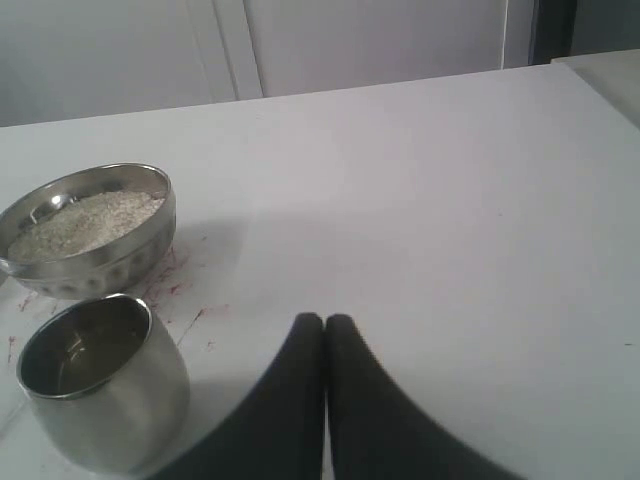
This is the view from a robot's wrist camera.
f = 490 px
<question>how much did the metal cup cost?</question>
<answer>i can't tell its price from a photo.</answer>
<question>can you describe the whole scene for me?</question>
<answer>two shiny metal containers sit at the left side of a white surface, a wide one holding something pale and grainy and a deeper one nearer the camera. there are some reddish marks on the surface near them, and the rest of it is mostly bare. a dark pointed shape, probably part of the gripper, sticks up from the bottom edge.</answer>
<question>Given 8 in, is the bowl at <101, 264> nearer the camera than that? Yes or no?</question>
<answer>No.</answer>
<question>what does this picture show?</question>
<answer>it shows a white surface with a metal bowl of pale grainy stuff and a metal cup on the left, and a dark pointed shape at the bottom.</answer>
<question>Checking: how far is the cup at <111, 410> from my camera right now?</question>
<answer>Maybe 9.3 in.</answer>
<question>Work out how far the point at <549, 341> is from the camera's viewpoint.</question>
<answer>Approximately 12.2 in.</answer>
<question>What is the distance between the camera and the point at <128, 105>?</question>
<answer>Depth: 46.6 in.</answer>
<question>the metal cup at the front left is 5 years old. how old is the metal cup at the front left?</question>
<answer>5 years old</answer>
